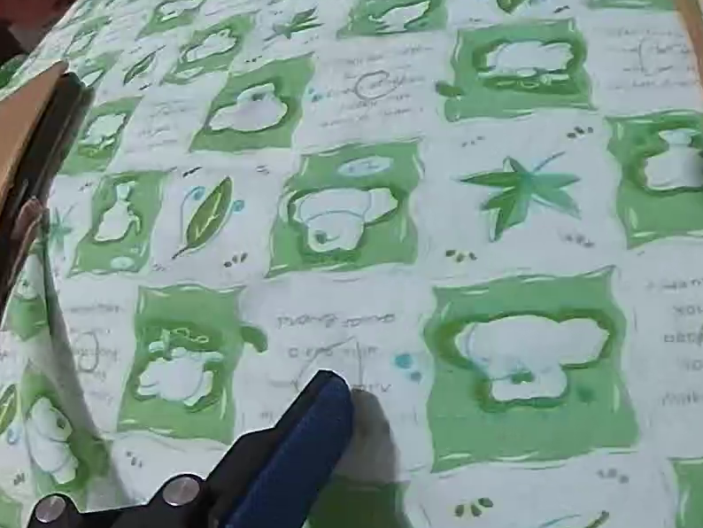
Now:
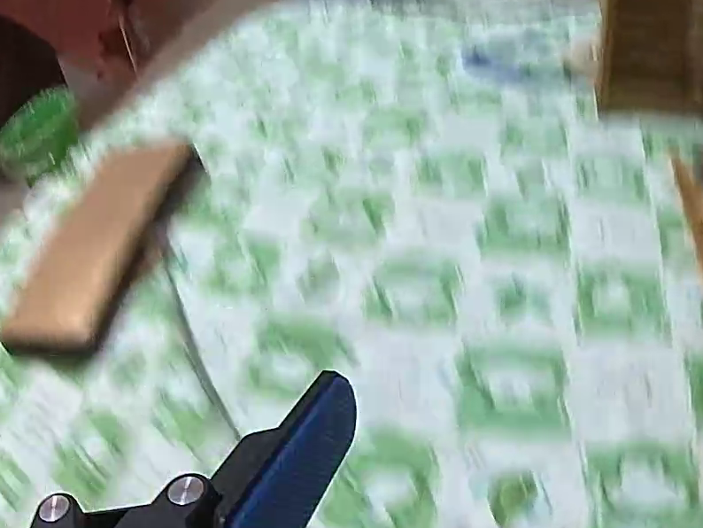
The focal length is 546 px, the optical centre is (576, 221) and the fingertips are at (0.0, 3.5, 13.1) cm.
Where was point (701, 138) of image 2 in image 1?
out of view
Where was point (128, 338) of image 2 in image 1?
[1, 368]
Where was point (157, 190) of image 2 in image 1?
[23, 143]
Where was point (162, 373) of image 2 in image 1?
[22, 420]
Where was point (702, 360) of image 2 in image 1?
out of view
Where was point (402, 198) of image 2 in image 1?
[326, 56]
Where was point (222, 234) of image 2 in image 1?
[101, 176]
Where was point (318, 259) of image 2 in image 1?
[211, 185]
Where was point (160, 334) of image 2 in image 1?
[28, 354]
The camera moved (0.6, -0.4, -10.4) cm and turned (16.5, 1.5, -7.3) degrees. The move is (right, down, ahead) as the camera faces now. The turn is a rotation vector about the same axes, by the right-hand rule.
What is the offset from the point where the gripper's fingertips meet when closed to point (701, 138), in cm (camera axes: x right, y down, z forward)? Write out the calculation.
Match in image 1: out of view, so can't triangulate
Depth by eye ≈ 36.8 cm
Right of the camera ≈ 8.7 cm
Down from the camera ≈ -5.8 cm
Offset = (right, down, depth) - fingertips = (8.7, -5.8, 36.8) - (0.0, 3.5, 13.1) = (8.7, -9.3, 23.7) cm
Is that point where the fingertips would close? no
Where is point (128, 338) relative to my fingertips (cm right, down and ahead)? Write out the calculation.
Match in image 1: (1, 368)
Lens distortion: too large to triangulate
Depth by eye ≈ 18.3 cm
Right of the camera ≈ -20.5 cm
Down from the camera ≈ 5.4 cm
Offset = (right, down, depth) - fingertips = (-20.5, 5.4, 18.3) - (0.0, 3.5, 13.1) = (-20.5, 1.9, 5.2) cm
Is that point where the fingertips would close? no
